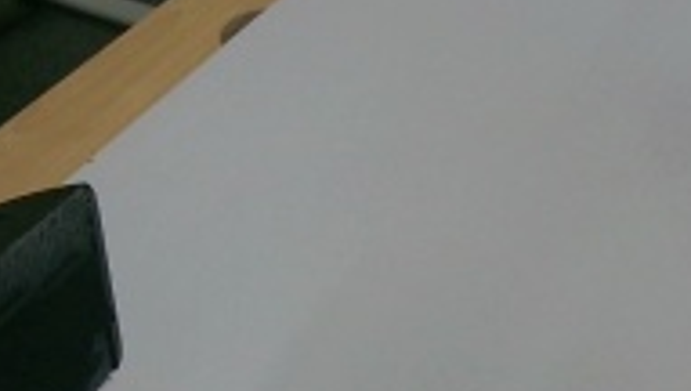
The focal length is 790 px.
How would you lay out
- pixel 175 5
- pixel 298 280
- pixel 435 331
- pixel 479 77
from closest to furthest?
1. pixel 435 331
2. pixel 298 280
3. pixel 479 77
4. pixel 175 5

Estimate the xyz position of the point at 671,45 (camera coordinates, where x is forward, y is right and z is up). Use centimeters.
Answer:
(41.6, 17.9, 8.3)

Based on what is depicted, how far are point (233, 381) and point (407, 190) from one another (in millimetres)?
122

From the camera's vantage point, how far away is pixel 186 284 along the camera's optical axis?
0.360 metres

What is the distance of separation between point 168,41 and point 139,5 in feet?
4.677

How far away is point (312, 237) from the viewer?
366 mm

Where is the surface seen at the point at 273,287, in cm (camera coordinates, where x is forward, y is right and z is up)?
(34.9, -3.1, -4.1)

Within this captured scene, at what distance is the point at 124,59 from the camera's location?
533 mm

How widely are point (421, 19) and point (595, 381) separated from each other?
260 millimetres

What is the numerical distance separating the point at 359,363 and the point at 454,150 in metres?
0.128

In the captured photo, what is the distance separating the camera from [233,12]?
0.551 metres

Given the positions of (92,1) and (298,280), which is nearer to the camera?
(298,280)

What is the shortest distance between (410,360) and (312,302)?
0.053 m

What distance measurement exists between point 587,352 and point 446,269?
7.2 centimetres

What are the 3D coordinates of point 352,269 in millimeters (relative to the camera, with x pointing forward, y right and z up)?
(348, 4, -33)

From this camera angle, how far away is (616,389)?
282 millimetres

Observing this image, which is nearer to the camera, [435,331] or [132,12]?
[435,331]

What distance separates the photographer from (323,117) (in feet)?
1.395

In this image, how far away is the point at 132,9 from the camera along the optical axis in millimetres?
1879

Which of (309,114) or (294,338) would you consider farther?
(309,114)

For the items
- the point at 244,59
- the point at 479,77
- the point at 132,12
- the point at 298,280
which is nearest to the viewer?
the point at 298,280

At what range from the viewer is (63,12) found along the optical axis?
1987 mm

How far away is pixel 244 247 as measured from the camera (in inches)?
14.55
